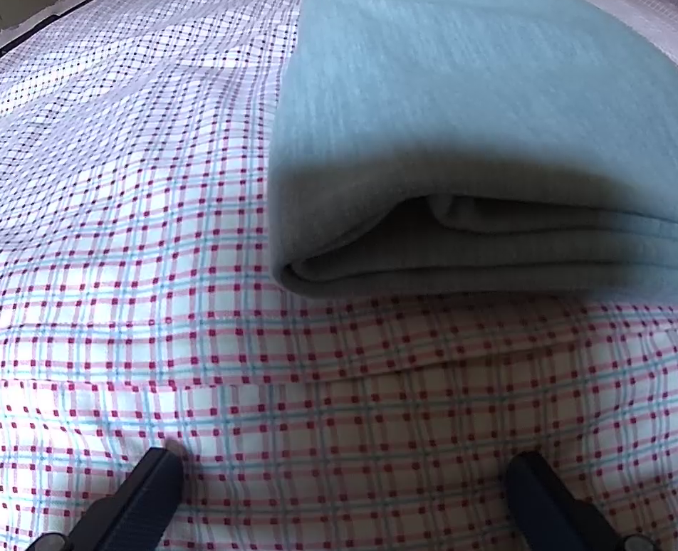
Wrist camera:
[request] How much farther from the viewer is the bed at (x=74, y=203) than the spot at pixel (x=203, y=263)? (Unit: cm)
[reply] 2.2 centimeters
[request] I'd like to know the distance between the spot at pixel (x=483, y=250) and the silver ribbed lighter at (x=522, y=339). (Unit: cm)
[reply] I can't find the silver ribbed lighter in this picture.
